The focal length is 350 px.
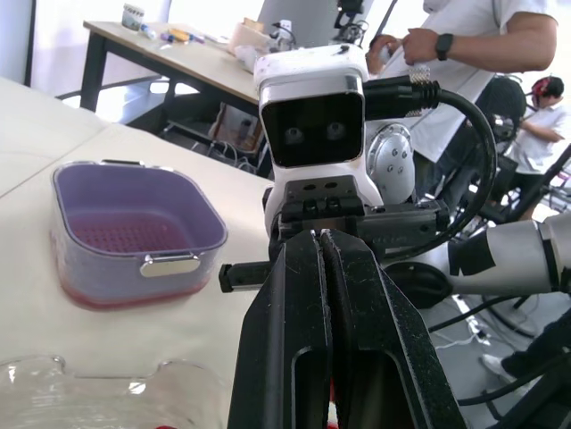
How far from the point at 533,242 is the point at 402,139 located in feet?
0.534

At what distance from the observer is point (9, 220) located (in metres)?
0.347

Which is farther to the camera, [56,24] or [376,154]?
[56,24]

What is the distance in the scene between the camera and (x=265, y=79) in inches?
5.35

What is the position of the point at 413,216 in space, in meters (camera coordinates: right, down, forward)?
(0.058, 0.001, 0.161)

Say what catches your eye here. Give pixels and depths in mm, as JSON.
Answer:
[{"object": "purple square colander", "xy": [134, 224], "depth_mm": 402}]

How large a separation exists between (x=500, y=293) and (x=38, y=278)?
42.0cm

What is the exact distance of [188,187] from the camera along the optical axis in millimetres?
414

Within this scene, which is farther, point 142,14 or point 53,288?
point 142,14

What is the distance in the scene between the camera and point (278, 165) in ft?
0.530

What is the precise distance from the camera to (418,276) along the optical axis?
315 mm

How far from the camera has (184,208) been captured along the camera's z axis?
0.418 metres

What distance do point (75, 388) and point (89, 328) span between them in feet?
0.180

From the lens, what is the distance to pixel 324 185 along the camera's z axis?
0.162 m

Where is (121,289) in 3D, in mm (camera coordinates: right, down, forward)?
(-141, 64, 298)

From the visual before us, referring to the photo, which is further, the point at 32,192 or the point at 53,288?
the point at 32,192

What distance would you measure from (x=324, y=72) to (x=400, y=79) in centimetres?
3.4

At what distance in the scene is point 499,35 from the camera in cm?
87.2
